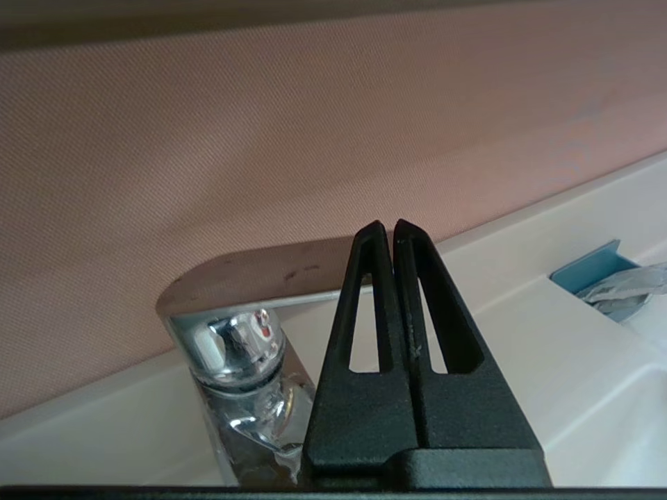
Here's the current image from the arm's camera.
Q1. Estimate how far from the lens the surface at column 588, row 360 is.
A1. 362 millimetres

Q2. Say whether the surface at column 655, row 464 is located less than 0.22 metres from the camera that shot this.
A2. no

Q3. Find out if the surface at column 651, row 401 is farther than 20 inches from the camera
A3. no

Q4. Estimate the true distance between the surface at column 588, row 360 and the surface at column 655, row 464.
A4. 89 millimetres

